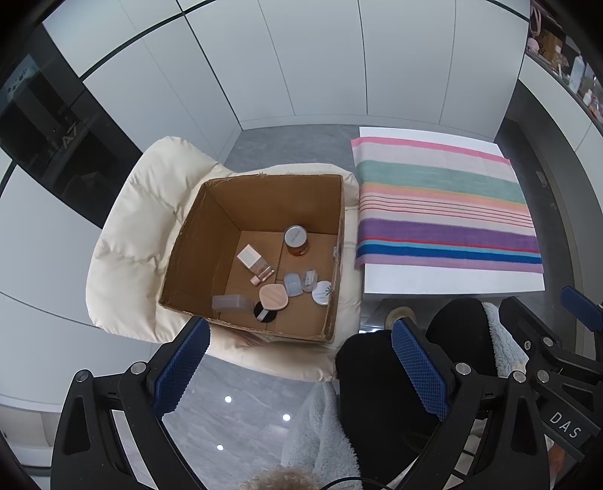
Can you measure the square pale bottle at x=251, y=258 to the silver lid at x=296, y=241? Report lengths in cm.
11.1 cm

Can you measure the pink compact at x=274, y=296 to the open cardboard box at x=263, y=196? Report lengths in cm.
21.7 cm

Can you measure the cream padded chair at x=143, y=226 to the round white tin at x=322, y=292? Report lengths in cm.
43.7 cm

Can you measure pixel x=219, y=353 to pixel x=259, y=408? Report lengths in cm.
59.0 cm

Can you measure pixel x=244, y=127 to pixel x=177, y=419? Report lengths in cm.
187.4 cm

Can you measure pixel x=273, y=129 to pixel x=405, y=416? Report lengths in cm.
162.8 cm

